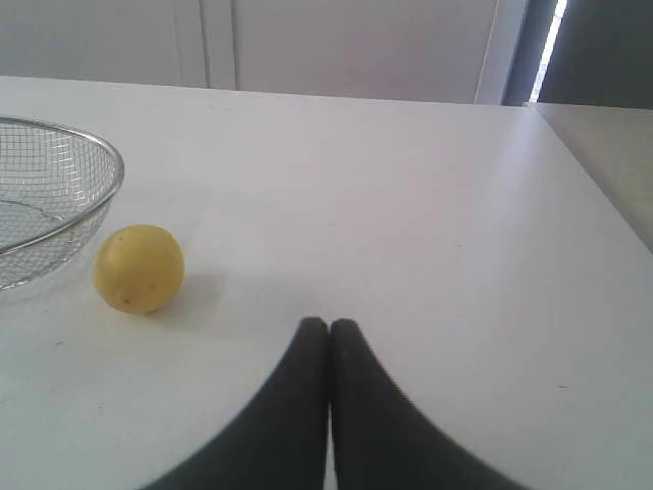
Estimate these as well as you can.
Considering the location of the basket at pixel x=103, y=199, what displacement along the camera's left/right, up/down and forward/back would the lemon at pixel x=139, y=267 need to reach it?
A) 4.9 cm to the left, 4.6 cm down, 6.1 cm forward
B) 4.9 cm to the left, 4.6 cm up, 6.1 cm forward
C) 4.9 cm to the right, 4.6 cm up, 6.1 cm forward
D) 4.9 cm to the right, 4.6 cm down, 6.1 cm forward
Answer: B
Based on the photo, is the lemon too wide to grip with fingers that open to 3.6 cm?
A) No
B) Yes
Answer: B
